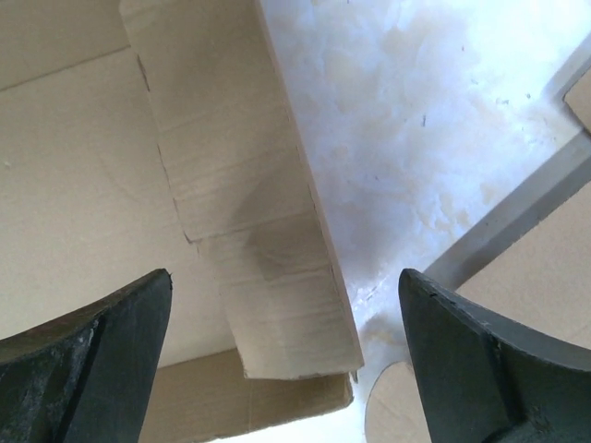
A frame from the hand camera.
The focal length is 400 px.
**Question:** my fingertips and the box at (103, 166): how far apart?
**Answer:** Around 13.8cm to the box at (103, 166).

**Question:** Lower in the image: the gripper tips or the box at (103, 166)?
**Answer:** In the image, the gripper tips appear lower than the box at (103, 166).

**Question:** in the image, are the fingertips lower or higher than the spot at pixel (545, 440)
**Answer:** In the image, the fingertips appear higher than the spot at pixel (545, 440).

